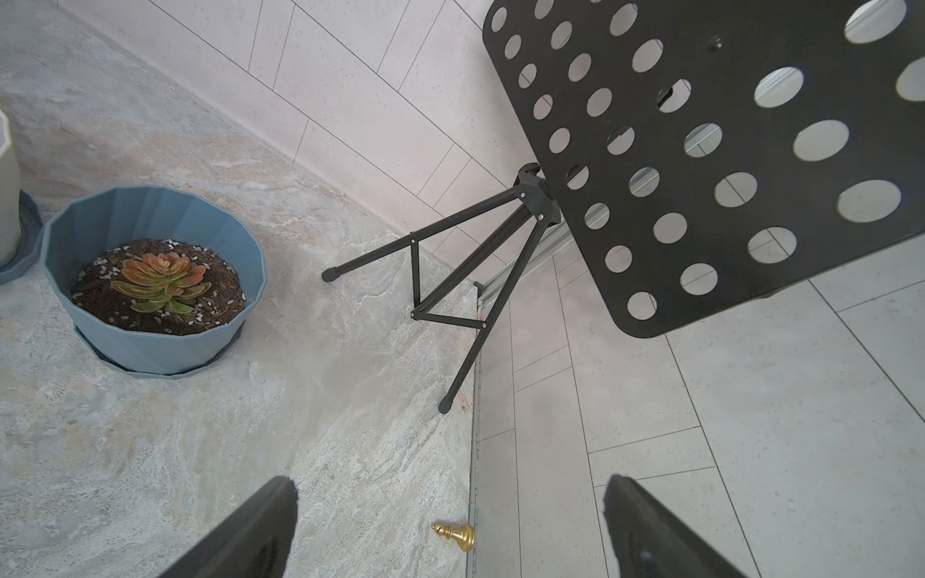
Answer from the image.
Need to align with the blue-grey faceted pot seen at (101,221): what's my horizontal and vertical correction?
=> Left: 294 mm, then up: 27 mm
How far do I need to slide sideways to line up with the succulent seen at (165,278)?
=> Left: 254 mm
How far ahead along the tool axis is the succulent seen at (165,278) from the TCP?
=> 204 mm
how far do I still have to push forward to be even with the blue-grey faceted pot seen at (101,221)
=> 209 mm
